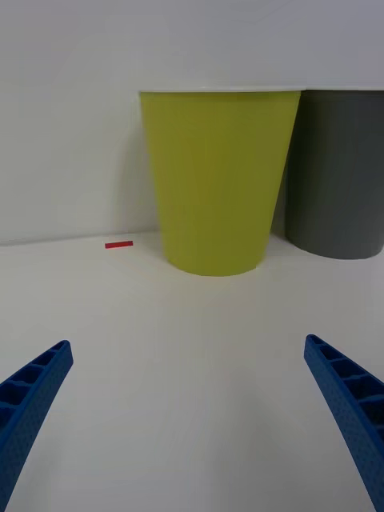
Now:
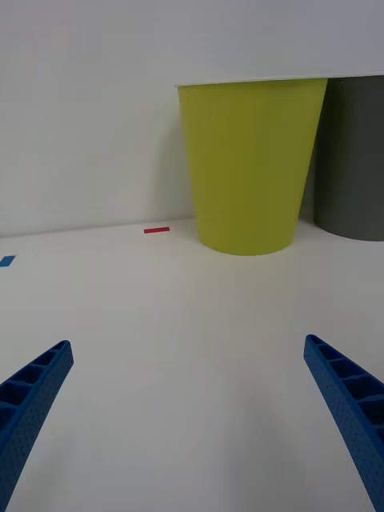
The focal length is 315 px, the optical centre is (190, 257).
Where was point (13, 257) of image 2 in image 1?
out of view
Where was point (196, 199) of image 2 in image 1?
[161, 214]
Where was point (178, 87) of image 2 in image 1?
[141, 93]
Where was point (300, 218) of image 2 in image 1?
[271, 233]
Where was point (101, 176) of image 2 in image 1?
[56, 185]
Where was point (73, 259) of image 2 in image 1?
[22, 279]
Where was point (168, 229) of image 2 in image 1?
[131, 243]
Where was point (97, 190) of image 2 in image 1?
[52, 200]
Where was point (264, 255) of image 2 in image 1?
[234, 275]
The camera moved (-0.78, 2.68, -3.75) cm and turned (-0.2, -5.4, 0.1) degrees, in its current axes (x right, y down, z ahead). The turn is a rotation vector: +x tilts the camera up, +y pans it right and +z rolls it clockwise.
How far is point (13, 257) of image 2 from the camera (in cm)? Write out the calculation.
Same point in image 1: out of view, so can't triangulate
Estimated depth ≈ 51.8 cm
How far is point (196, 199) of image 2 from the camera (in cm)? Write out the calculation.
Same point in image 1: (161, 214)
Lens distortion: small
With the camera's turn undone = (161, 214) rotated by (0.2, 5.4, -0.1) degrees = (191, 213)
Disparity in y = 213 - 199 = 14 px
Pixels from centre = 213 - 257 = -44 px
Depth = (focal length * move down - pixels from centre * move ahead) / disparity = (315 * 2.68 - (-44) * (-3.75)) / 14 = (844.2 - 165) / 14 = 679.2 / 14 = 48.5 cm
